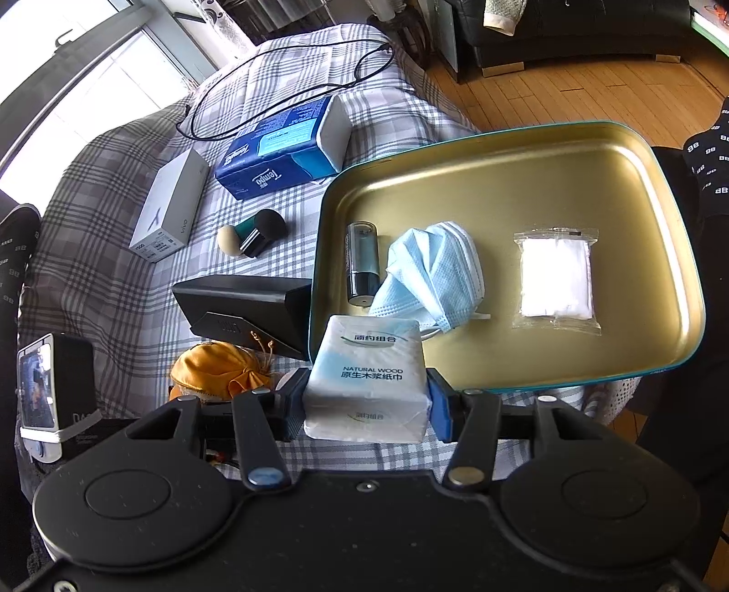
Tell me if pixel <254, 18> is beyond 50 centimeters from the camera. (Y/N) Y.
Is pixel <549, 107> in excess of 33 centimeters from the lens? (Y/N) Y.
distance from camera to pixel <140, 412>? Approximately 34.6 centimeters.
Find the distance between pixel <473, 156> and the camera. Approximately 27.6 centimeters.
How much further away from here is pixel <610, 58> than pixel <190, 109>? Approximately 12.3 centimeters.
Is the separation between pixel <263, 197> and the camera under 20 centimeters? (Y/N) N.
